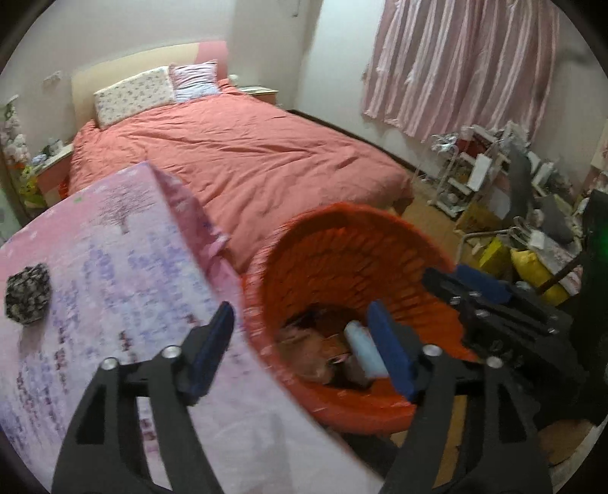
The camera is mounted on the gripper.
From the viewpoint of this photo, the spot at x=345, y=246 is 13 in away.
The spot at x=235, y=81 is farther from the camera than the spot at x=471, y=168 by 17 in.
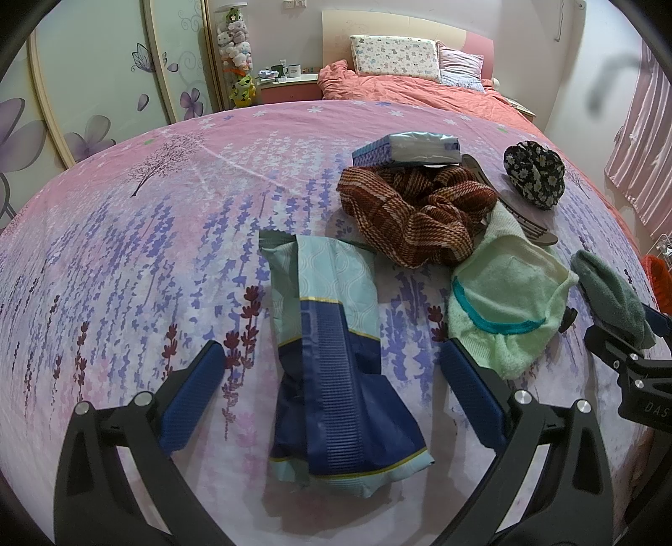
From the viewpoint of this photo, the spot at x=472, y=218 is 5 in away.
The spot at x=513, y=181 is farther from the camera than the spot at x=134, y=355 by 3 in.
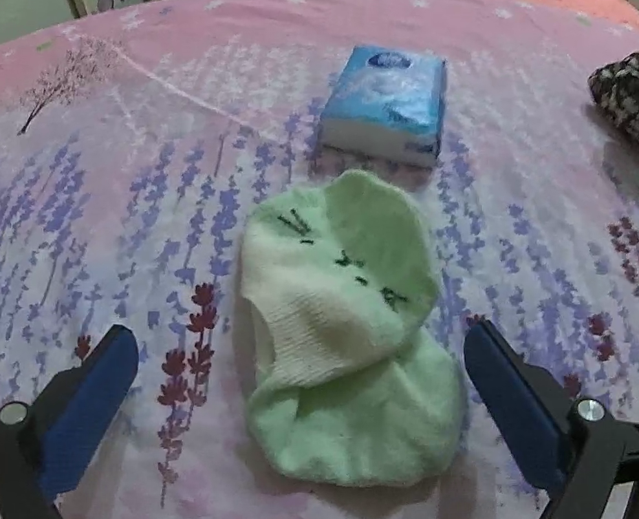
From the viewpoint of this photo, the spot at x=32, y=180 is 7 in away.
